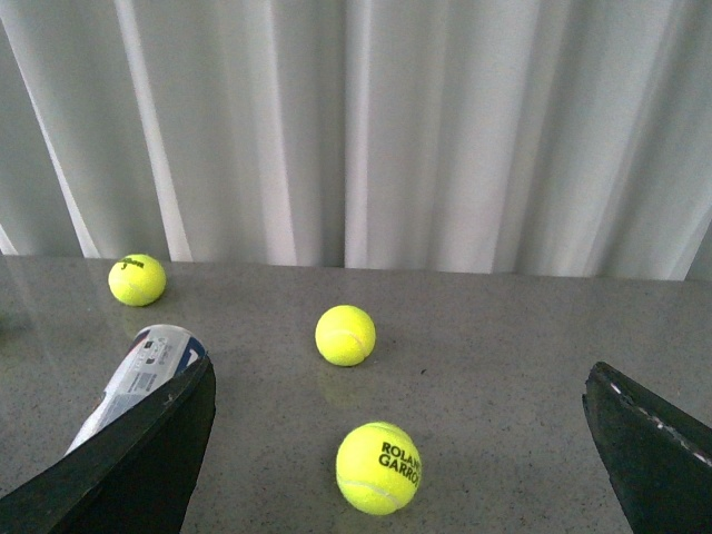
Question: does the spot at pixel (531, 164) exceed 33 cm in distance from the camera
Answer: yes

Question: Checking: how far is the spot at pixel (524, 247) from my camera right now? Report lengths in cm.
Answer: 71.6 cm

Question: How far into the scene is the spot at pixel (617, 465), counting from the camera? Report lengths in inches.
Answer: 3.5 in

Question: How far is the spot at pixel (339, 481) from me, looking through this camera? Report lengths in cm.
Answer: 34.3 cm

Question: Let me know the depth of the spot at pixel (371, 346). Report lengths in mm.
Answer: 492 mm

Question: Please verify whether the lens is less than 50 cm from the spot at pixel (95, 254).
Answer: no

